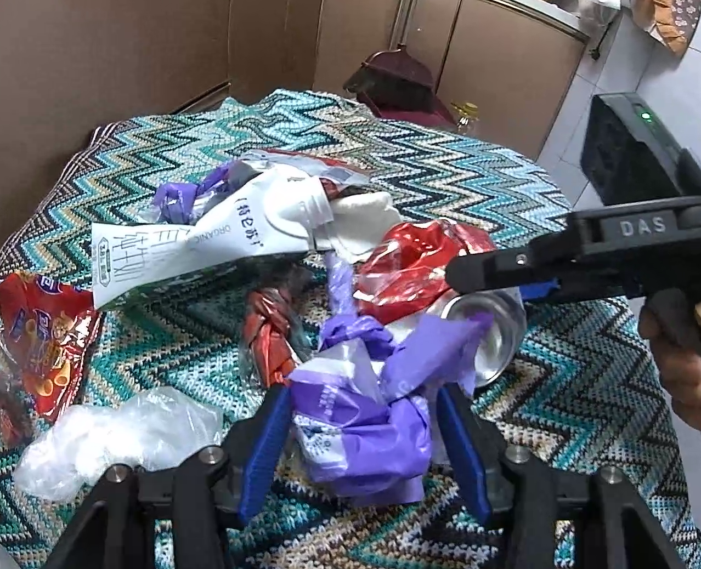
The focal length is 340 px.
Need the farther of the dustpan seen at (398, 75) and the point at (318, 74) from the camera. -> point at (318, 74)
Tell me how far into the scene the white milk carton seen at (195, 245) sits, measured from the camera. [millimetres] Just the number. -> 134
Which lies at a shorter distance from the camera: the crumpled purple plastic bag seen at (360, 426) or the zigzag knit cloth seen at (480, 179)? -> crumpled purple plastic bag
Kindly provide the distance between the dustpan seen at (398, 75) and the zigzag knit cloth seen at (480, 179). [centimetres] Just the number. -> 68.9
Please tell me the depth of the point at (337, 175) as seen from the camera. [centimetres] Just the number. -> 21.3
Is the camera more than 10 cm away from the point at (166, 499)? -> no
